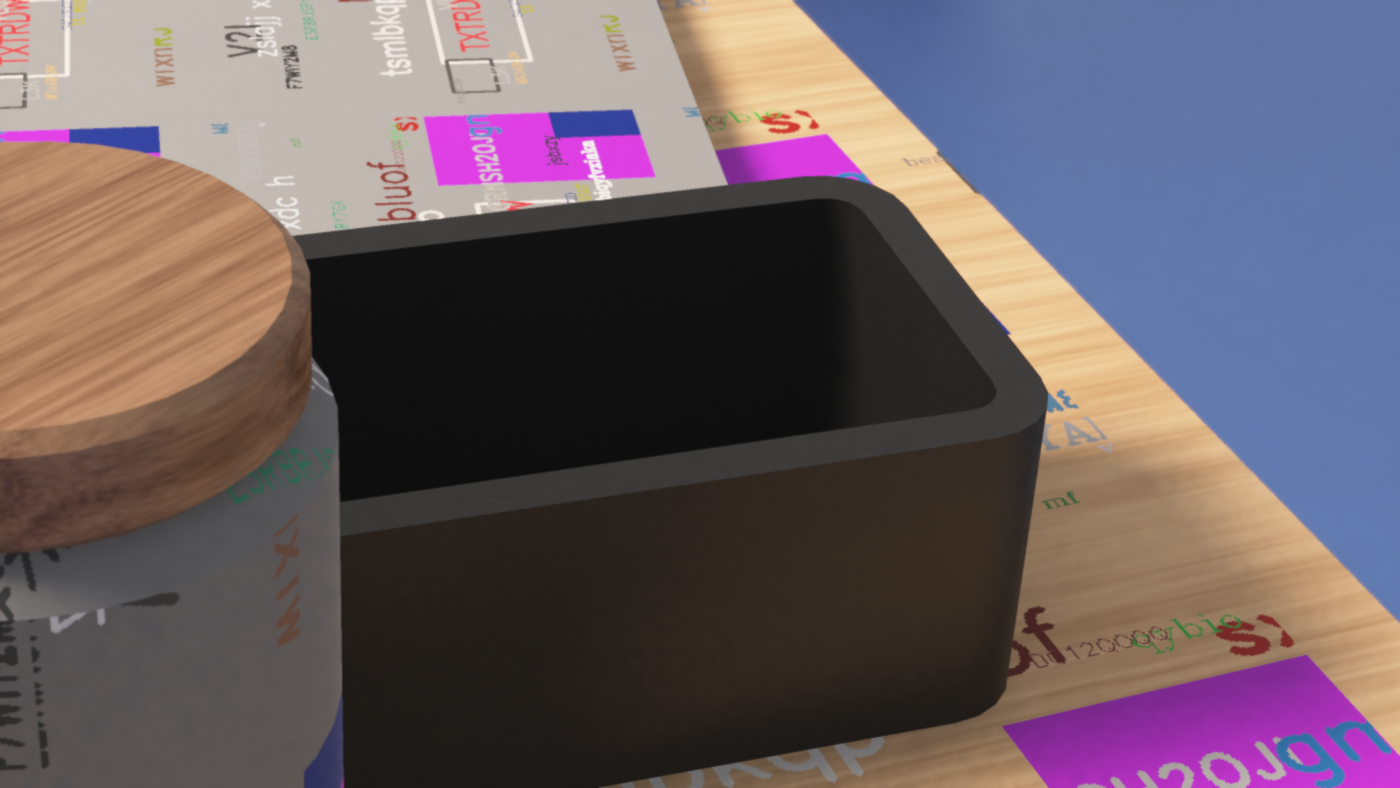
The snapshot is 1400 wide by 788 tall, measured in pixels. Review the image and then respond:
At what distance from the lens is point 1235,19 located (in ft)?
8.64

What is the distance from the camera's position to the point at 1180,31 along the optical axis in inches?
102.60

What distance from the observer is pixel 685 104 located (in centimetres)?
60.7

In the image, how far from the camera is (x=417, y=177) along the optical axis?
574 mm

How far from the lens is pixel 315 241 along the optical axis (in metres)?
0.46

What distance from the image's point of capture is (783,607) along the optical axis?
43.2 centimetres

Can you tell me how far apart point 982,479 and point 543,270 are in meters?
0.09

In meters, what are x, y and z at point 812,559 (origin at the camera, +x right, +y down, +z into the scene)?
(0.017, 0.025, 0.429)

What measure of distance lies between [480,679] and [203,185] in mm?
116

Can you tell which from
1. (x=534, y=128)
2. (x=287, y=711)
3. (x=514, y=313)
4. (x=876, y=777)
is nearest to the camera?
(x=287, y=711)

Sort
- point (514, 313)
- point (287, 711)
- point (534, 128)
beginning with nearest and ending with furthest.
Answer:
point (287, 711)
point (514, 313)
point (534, 128)

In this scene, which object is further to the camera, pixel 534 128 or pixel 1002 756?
pixel 534 128

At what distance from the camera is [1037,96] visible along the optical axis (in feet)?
8.14

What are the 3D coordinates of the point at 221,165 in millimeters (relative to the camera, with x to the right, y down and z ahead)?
(-95, -46, 574)

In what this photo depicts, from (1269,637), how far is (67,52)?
287 millimetres

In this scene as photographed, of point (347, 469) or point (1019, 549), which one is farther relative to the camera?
point (347, 469)

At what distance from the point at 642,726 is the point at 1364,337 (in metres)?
1.82

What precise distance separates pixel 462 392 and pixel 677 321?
0.04m

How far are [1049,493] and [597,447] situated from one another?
3.21 inches

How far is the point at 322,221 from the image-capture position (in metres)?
0.56

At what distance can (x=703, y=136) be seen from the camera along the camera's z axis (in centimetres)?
59.5

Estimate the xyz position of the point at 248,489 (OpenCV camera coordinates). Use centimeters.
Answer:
(-4.8, 1.0, 30.6)
